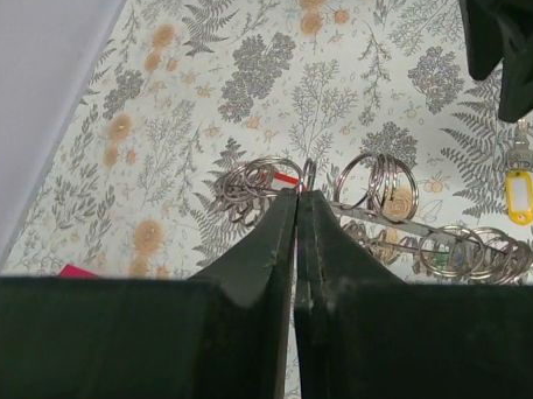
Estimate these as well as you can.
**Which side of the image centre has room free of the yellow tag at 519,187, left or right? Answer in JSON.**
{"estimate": "left"}

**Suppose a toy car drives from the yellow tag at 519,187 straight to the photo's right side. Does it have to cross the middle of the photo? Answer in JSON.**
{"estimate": "no"}

